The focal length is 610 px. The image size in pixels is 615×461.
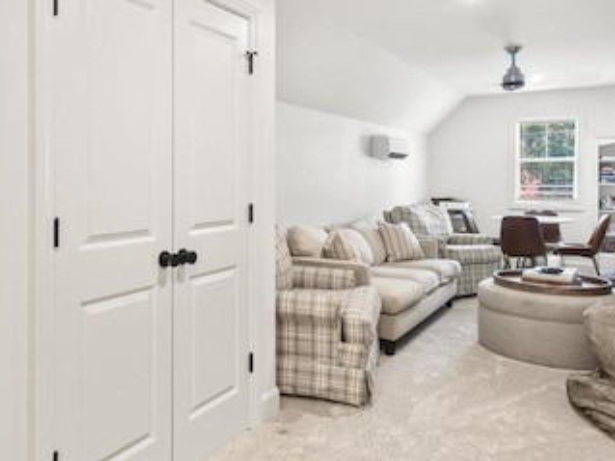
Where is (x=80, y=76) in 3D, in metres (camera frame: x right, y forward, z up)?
(-0.76, 1.92, 0.52)

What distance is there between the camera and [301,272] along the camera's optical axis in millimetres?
4373

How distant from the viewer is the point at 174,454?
2529 millimetres

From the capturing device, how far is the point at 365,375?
3550 mm

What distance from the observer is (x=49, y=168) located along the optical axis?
5.93 ft

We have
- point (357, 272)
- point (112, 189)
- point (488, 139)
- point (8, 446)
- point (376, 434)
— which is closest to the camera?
point (8, 446)

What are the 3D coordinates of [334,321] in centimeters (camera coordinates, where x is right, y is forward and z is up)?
(13, 359, -50)

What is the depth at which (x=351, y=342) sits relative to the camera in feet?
11.8

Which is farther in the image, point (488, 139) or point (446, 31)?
point (488, 139)

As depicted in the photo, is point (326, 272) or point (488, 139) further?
point (488, 139)

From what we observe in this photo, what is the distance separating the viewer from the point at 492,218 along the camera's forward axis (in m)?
9.32

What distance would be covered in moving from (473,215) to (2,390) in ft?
26.5

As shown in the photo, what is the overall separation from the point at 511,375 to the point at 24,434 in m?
3.31

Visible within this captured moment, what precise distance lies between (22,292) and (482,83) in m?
7.34

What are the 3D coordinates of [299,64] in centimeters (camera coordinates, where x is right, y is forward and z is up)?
(-8, 503, 138)

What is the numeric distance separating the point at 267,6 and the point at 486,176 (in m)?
6.71

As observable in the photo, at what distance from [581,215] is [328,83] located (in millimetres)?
4797

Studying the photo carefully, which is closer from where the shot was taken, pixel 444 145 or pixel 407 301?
pixel 407 301

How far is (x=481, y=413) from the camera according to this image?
3.60 metres

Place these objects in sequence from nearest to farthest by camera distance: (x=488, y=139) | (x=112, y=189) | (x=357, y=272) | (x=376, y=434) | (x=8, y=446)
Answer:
(x=8, y=446), (x=112, y=189), (x=376, y=434), (x=357, y=272), (x=488, y=139)

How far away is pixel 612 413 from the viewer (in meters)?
3.40

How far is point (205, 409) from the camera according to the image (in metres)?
2.73

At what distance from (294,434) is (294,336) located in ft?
2.11
